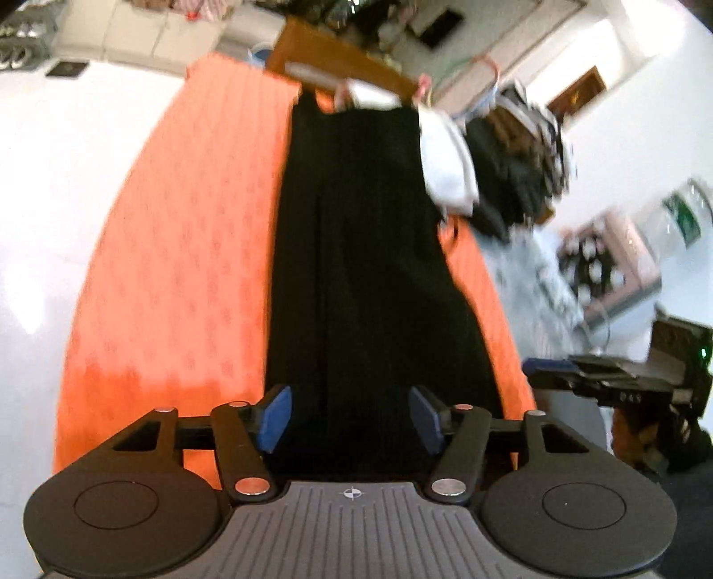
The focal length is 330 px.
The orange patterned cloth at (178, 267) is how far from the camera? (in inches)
9.5
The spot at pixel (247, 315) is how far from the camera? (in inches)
10.3
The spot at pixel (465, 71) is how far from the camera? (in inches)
101.5
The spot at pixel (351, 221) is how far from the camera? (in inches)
14.2
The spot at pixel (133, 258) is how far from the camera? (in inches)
8.6
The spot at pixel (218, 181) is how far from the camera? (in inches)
12.2
